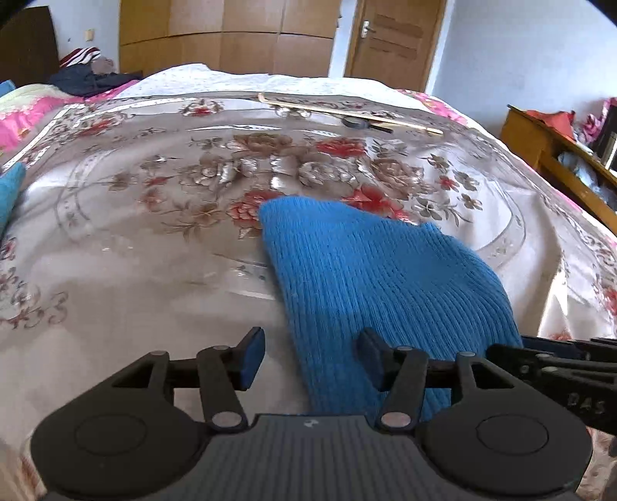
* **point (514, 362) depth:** 13.2 cm
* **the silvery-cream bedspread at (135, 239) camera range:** 22.6 cm
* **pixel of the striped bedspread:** not in the image
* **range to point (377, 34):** 202.8 cm
